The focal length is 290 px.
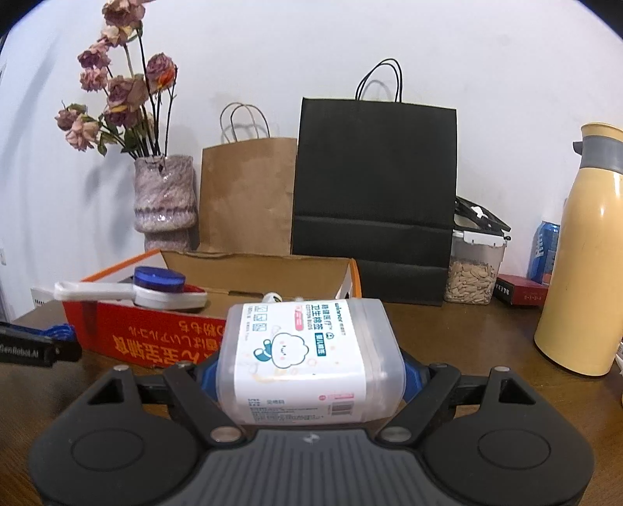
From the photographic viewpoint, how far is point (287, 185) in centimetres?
47.8

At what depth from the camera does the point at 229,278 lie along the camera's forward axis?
1.473 ft

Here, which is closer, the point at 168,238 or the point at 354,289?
the point at 354,289

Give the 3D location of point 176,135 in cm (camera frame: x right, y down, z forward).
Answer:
(-30.5, -32.7, 54.0)

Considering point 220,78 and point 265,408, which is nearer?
point 265,408

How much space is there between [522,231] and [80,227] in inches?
45.95

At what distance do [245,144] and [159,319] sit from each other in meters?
0.381

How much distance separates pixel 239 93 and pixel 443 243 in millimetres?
493

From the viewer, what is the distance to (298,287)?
43.9 centimetres

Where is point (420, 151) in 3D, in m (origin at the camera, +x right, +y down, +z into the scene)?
(0.163, -0.196, 0.385)

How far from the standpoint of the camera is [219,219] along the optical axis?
1.693 feet

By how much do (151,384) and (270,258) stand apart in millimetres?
356

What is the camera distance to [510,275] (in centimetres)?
51.3

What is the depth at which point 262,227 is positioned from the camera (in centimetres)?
48.9

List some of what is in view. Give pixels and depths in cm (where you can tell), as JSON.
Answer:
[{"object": "tabletop", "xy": [487, 331], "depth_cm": 35.1}, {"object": "clear cotton-bud tub", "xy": [307, 361]}]

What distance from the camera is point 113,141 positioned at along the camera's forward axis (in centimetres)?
42.3

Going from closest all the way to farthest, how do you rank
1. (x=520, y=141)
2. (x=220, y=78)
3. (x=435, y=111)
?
(x=435, y=111)
(x=520, y=141)
(x=220, y=78)

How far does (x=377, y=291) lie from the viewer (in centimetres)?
45.3
